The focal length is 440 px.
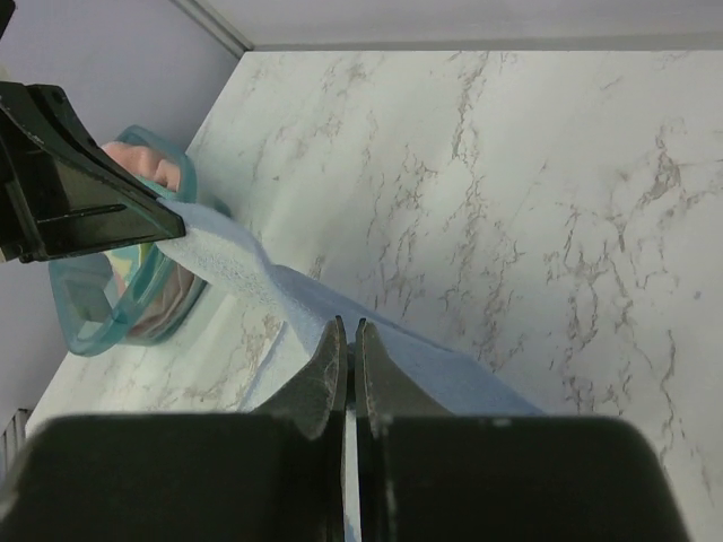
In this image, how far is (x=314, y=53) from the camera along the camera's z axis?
558 millimetres

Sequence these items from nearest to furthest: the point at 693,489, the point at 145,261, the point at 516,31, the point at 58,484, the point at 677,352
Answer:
the point at 58,484, the point at 693,489, the point at 677,352, the point at 516,31, the point at 145,261

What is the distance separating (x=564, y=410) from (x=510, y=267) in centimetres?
9.3

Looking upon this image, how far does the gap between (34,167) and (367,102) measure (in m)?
0.30

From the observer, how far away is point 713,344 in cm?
20.5

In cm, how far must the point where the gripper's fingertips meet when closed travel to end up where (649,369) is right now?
16.3

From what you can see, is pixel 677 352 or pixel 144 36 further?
pixel 144 36

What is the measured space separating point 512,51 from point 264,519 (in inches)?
15.64

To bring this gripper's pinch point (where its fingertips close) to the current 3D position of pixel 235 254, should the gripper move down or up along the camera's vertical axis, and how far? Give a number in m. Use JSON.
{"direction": "up", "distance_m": 0.030}

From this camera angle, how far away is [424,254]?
331 millimetres

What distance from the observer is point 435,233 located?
0.33 meters

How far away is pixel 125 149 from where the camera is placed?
25.41 inches

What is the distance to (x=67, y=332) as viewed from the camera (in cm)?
49.7

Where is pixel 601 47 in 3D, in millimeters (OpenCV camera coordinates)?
(168, -155, 303)

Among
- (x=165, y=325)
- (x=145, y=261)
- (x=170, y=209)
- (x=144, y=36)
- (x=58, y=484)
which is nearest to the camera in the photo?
(x=58, y=484)

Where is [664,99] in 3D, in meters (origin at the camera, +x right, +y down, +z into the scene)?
(0.183, -0.103, 0.262)

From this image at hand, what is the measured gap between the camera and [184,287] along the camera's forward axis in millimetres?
489

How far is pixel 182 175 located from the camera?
0.45m

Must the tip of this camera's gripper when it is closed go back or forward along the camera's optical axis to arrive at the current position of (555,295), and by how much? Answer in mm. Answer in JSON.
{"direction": "forward", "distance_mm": 111}

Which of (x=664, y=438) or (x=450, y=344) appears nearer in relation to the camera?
(x=664, y=438)

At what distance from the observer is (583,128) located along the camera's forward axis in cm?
28.8

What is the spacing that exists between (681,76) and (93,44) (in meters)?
0.72

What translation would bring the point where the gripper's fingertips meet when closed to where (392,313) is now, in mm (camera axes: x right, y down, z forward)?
(26, 10, 179)

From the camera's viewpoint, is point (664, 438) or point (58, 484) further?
point (664, 438)

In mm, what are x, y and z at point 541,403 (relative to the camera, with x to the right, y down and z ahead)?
(100, 72, 242)

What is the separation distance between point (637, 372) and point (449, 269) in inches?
5.16

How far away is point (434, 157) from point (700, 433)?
0.826 ft
